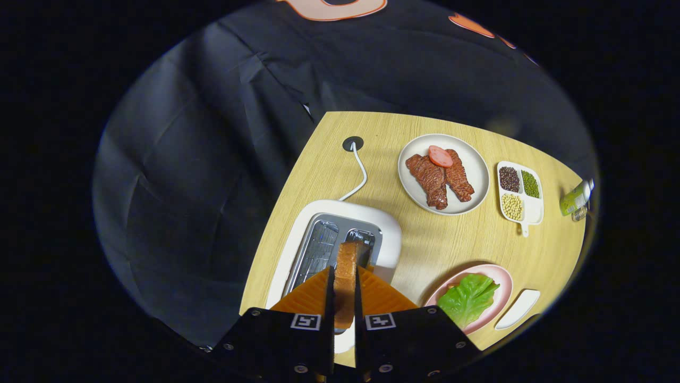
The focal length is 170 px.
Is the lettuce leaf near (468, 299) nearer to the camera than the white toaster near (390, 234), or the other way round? the white toaster
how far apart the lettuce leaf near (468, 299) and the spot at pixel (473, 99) 59.3 cm
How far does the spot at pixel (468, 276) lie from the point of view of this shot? 22.5 cm
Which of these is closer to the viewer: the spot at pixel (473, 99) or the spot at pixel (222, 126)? the spot at pixel (473, 99)
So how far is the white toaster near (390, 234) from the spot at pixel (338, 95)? 75.5 cm
